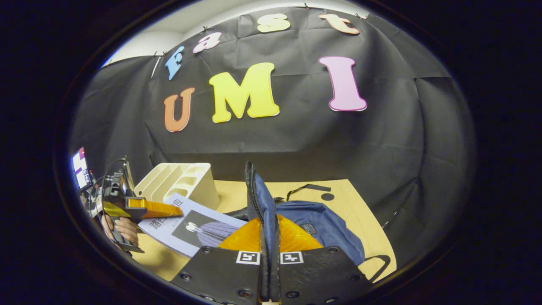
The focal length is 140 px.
Measured from the camera, the surface at (160, 154) is 833 millimetres away.
From where the picture was taken, the surface at (187, 170) is about 462 millimetres away.
The surface at (156, 156) is at a depth of 861 millimetres.
Along the camera's viewing axis, the surface at (316, 112) is 488 millimetres out.
